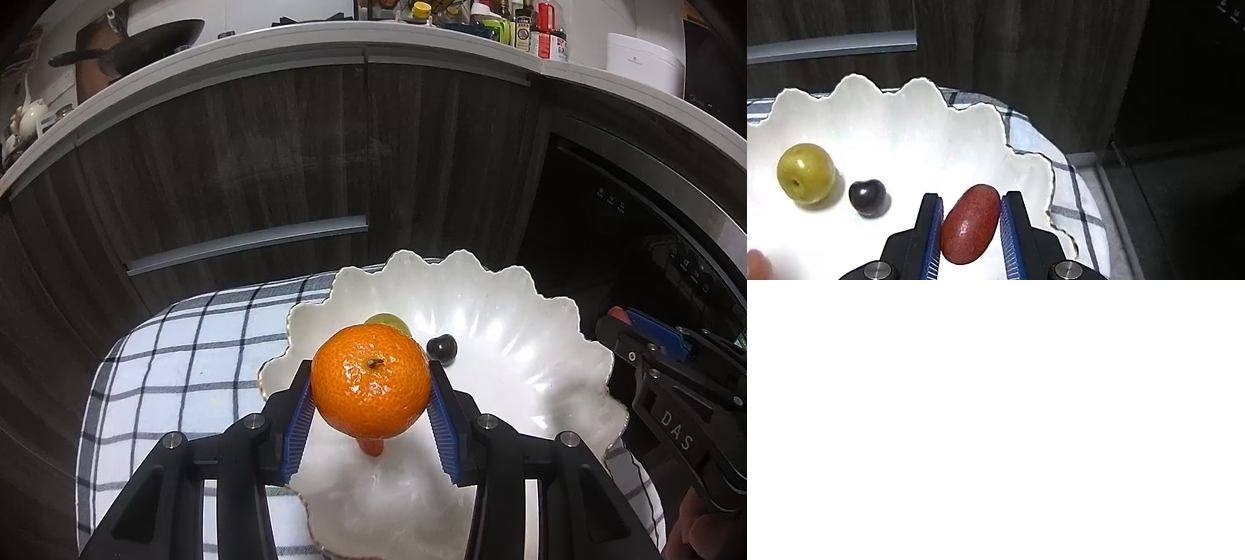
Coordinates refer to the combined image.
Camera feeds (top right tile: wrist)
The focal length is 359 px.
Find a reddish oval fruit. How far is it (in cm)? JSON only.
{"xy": [970, 232], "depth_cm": 10.4}
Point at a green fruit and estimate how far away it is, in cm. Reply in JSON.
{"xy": [806, 173], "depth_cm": 24.5}
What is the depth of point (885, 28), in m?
0.59
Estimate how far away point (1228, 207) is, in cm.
37.5
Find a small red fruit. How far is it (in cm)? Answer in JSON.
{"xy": [758, 267], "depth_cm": 20.5}
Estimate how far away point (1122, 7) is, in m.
0.59
